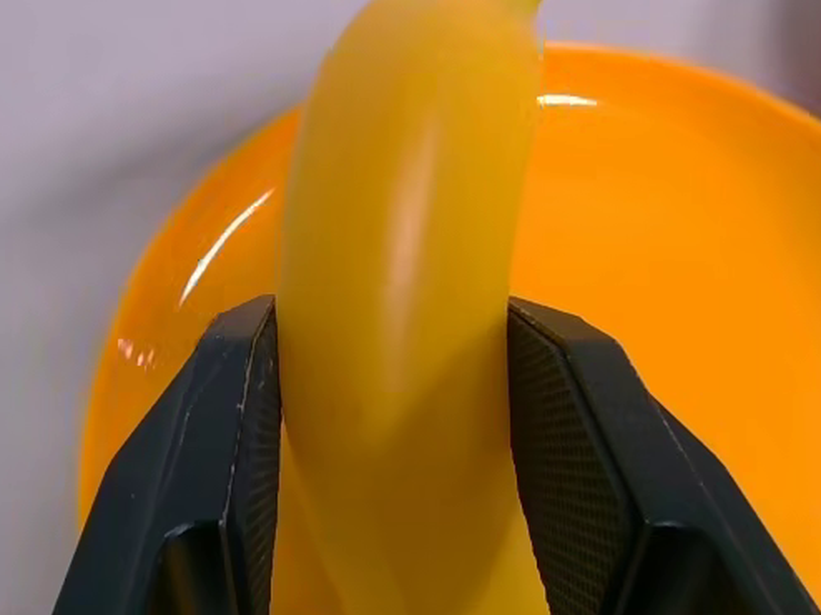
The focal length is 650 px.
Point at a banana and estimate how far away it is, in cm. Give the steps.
Position in the image: (412, 293)
Opposite edges: (278, 276), (507, 295)
Apparent span = √((507 - 278)² + (295 - 276)²) = 230 px
Actual span ≈ 3.2 cm
Distance = focal length · actual span / apparent span = 650 · 3.2 / 230 = 9.0 cm
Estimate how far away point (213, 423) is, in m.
0.068
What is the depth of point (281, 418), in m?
0.093
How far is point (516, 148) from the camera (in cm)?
9.7
